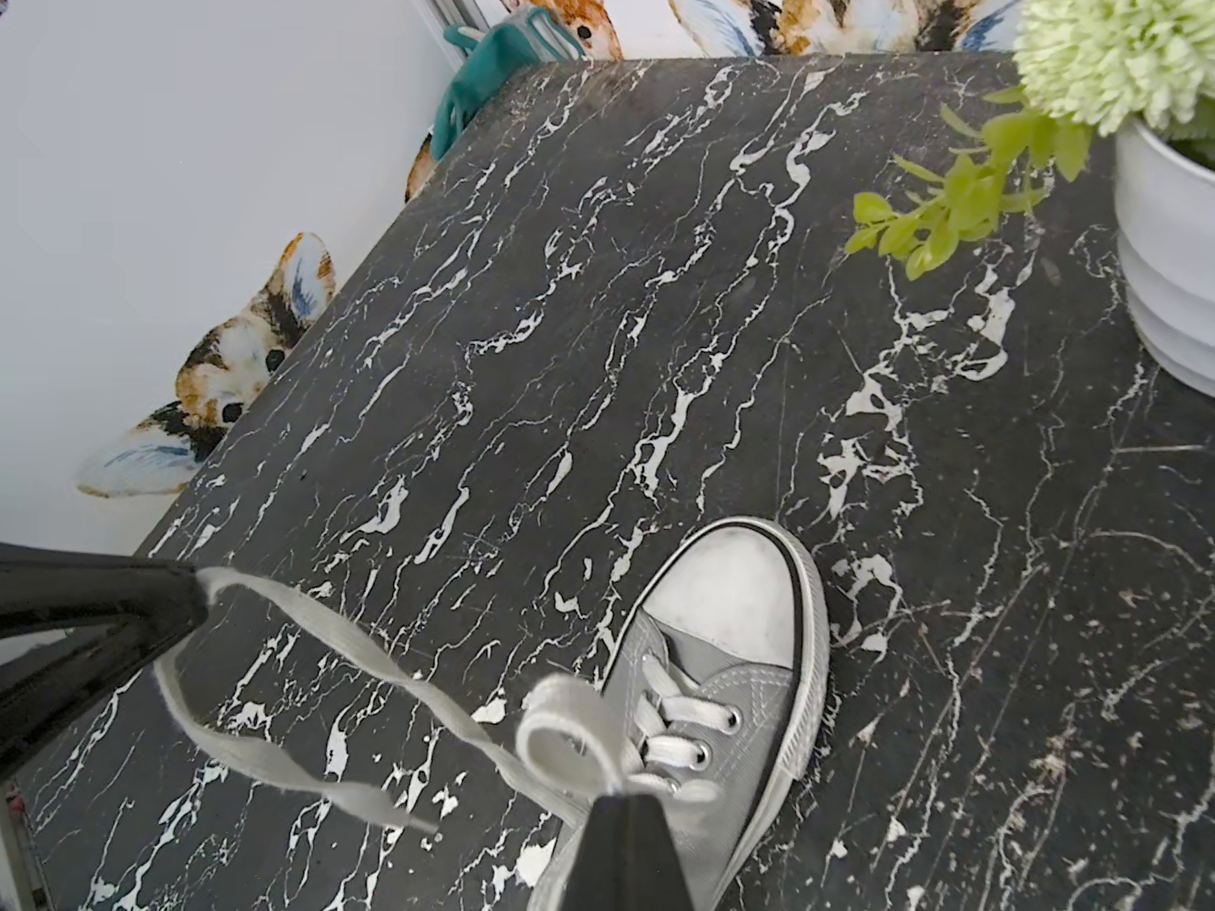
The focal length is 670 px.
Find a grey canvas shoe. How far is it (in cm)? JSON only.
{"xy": [713, 681], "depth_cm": 25.5}
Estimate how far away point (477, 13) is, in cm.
71.1
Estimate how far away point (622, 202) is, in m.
0.504
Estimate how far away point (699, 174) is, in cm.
48.1
